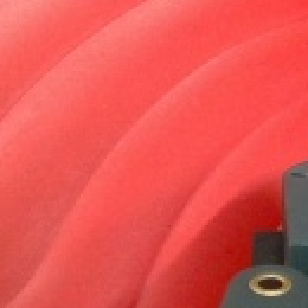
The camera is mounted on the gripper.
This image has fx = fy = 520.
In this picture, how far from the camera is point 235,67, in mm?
182 millimetres from the camera.
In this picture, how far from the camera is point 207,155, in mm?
166 millimetres from the camera.
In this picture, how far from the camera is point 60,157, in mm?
169 millimetres from the camera.
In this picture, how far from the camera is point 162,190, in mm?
160 millimetres from the camera.
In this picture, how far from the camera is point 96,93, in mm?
179 millimetres from the camera.
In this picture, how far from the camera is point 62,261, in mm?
155 millimetres from the camera.
